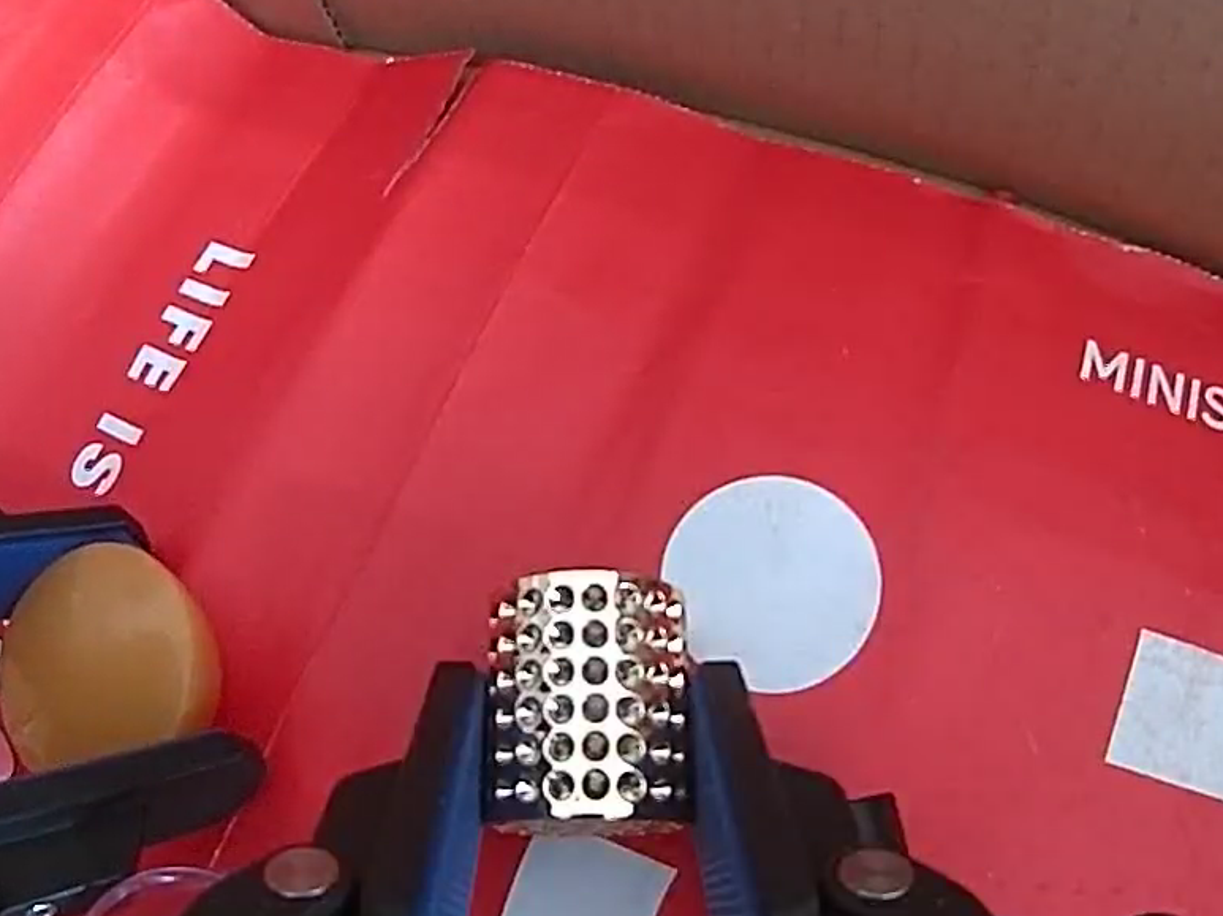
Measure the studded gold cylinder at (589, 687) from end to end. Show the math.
Physical size ≈ 3.2 cm
Opposite edges: (586, 831), (592, 568)
Apparent size = √((592 − 586)² + (831 − 568)²) = 263 px
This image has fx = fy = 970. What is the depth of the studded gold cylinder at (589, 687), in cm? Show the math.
Distance = focal length × physical size ÷ apparent size = 970 × 3.2 ÷ 263 = 11.8 cm
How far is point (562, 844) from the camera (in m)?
0.123
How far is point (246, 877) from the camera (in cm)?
7.8
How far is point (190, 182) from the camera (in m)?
0.188
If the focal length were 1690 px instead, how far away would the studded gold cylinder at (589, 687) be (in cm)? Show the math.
Distance = focal length × physical size ÷ apparent size = 1690 × 3.2 ÷ 263 = 20.6 cm
